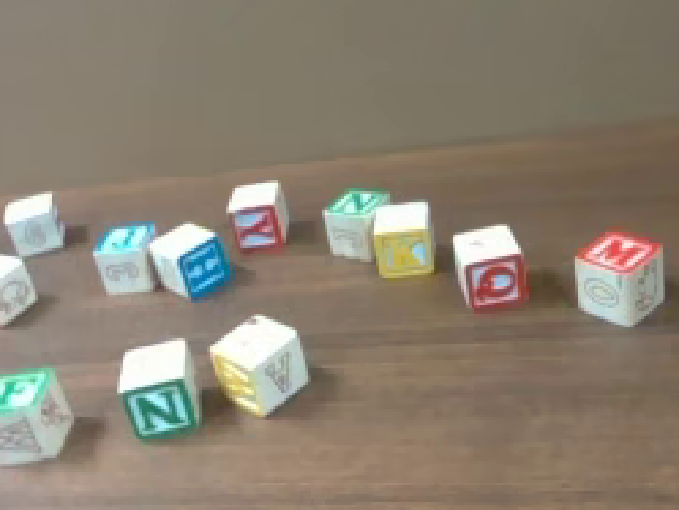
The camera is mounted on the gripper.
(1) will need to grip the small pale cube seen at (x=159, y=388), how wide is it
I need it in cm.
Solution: 3 cm
